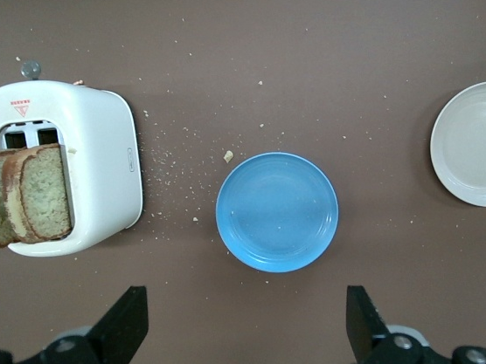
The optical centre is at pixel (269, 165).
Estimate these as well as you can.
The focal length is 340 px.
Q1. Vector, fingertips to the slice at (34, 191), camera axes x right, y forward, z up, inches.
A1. [-9.8, 8.1, 1.3]

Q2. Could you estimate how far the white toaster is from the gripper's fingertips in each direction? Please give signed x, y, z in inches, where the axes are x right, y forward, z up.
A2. [-11.0, 9.6, 4.9]

